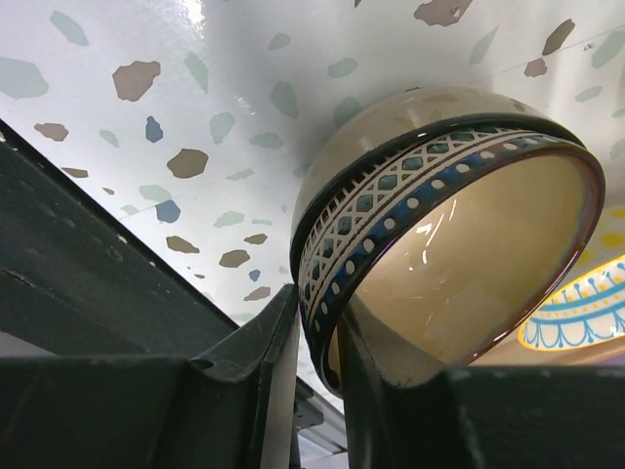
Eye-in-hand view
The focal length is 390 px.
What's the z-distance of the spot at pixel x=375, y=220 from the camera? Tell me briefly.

The camera is separated from the spot at pixel x=375, y=220 by 9.9cm.

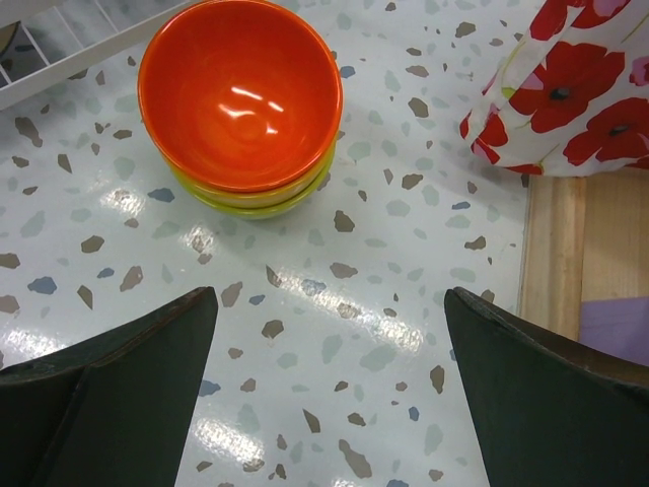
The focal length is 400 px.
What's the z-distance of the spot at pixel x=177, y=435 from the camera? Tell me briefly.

The camera is separated from the spot at pixel x=177, y=435 by 11.5cm.

